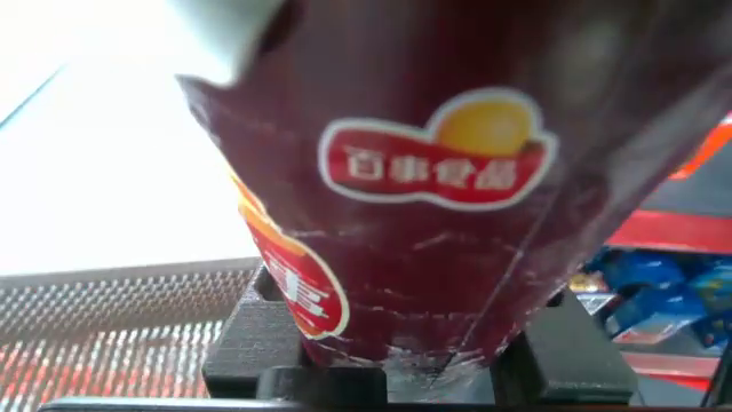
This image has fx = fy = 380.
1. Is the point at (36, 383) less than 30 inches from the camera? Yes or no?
yes
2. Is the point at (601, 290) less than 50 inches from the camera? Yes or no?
yes
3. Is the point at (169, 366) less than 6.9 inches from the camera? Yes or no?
no
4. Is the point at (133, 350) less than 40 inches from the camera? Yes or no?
yes
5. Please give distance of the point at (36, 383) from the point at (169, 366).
11.5 centimetres
